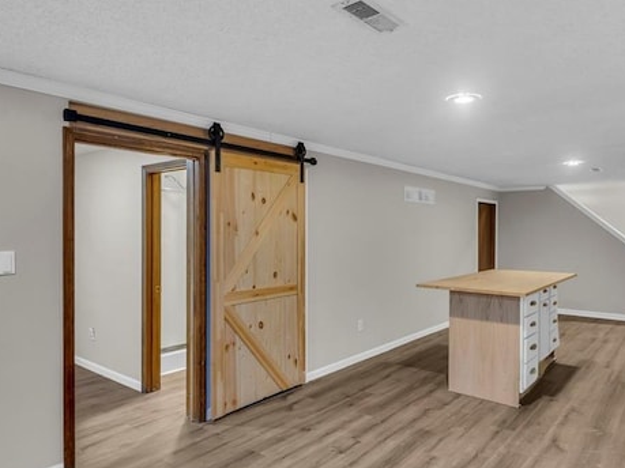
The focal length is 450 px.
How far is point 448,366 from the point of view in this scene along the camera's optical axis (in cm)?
420

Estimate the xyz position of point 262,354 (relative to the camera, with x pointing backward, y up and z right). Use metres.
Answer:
(-3.78, -1.00, -0.41)

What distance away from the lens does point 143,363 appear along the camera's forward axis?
4.19 metres

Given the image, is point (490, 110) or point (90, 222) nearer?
point (490, 110)

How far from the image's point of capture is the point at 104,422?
11.7ft

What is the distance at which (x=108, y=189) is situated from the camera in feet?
14.9

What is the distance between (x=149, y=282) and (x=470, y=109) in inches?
119

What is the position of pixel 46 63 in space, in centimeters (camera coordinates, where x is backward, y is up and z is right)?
(-242, 85, -130)

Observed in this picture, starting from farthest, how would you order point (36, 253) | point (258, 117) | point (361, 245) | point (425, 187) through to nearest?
point (425, 187) → point (361, 245) → point (258, 117) → point (36, 253)

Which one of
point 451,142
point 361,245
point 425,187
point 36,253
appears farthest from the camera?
point 425,187

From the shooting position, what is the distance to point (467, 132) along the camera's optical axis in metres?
3.68

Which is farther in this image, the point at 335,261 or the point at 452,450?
the point at 335,261

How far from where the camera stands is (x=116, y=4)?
1.76 metres

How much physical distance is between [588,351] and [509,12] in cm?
470

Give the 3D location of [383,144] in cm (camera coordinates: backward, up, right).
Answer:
(-427, 85, 68)

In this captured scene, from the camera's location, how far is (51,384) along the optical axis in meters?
2.71

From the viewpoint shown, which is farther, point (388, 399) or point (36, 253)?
point (388, 399)

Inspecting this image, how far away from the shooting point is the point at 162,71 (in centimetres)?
247

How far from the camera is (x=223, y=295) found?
11.5 ft

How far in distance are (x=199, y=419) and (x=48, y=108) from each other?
2.30m

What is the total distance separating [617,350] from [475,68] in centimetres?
450

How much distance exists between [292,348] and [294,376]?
0.25m

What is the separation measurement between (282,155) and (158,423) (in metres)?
2.33
